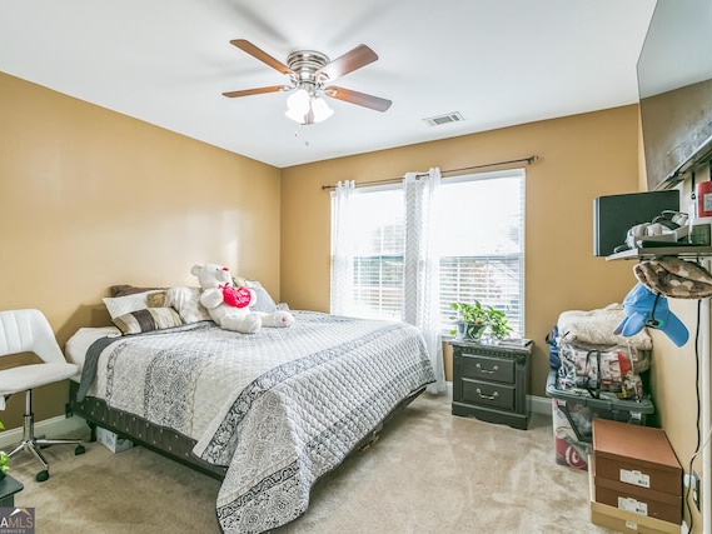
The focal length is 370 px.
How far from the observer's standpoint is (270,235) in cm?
482

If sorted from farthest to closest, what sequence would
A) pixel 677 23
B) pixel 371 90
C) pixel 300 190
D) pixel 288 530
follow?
pixel 300 190
pixel 371 90
pixel 288 530
pixel 677 23

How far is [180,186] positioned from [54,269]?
133 centimetres

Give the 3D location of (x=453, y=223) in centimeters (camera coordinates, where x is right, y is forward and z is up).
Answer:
(99, 378, 45)

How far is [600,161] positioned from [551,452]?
91.8 inches

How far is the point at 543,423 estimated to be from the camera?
306 centimetres

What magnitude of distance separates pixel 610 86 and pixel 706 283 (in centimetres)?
236

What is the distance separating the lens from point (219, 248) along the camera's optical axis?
4138 mm

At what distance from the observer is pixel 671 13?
4.33 ft

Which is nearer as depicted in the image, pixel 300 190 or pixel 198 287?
pixel 198 287

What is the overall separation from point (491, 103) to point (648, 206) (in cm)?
186

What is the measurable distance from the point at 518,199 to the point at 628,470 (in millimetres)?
2337

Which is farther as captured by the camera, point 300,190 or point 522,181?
point 300,190

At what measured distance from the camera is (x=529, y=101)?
3.00 metres

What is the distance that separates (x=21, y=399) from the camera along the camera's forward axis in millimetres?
2668

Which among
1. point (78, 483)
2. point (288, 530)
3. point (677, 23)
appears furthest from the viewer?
point (78, 483)

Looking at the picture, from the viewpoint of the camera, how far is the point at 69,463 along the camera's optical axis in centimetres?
238

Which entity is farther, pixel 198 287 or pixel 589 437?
pixel 198 287

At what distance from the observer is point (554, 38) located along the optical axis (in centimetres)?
215

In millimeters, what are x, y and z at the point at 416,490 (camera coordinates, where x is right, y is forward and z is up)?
(342, 2116, -1275)

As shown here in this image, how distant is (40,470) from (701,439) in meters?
3.40

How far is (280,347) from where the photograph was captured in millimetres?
2427

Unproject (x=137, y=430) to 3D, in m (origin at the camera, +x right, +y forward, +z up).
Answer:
(-1.31, 2.23, -0.98)
